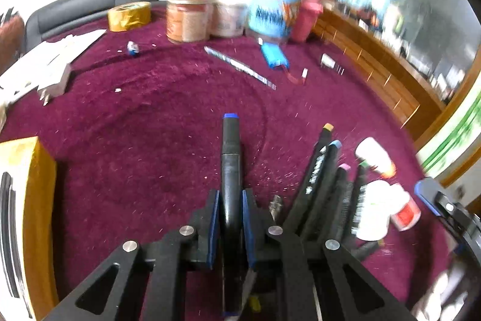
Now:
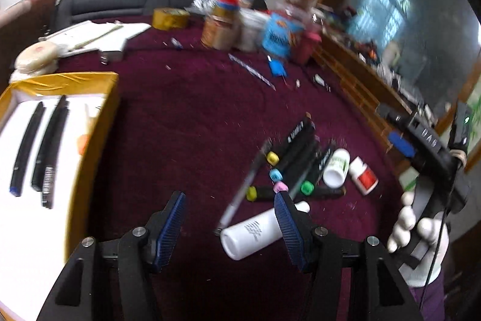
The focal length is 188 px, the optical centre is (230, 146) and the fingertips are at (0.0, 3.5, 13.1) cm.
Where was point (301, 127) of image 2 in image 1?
[324, 157]
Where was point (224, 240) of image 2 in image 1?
out of view
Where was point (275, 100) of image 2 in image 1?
[279, 110]
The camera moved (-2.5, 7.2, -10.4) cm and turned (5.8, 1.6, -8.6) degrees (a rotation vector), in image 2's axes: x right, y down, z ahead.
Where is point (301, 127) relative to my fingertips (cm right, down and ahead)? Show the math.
Same point in image 1: (324, 157)
Lens distortion: small
Without the rotation = (324, 157) rotated by (-5.8, -1.6, 8.6) degrees = (315, 190)
Disparity in y = 190 − 127 = 63 px
Pixels from centre = 190 − 146 = 44 px
Depth = (focal length × move down − pixels from centre × move ahead) ÷ disparity = (188 × 7.2 − 44 × (-10.4)) ÷ 63 = (1353.6 − (-457.6)) ÷ 63 = 1811.2 ÷ 63 = 28.7 cm
Right of the camera ≈ 11.6 cm
Down from the camera ≈ -3.1 cm
From the fingertips = (right, down, depth) − fingertips = (11.6, -3.1, 28.7) − (0.0, 3.5, 13.1) = (11.6, -6.6, 15.6) cm
Would closing now pinch that exact spot? no
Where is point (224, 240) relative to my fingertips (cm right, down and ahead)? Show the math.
Same point in image 1: out of view, so can't triangulate
Depth ≈ 14.8 cm
Right of the camera ≈ -0.5 cm
Down from the camera ≈ 8.1 cm
From the fingertips = (right, down, depth) − fingertips = (-0.5, 8.1, 14.8) − (0.0, 3.5, 13.1) = (-0.5, 4.6, 1.7) cm
Would closing now pinch that exact spot? no
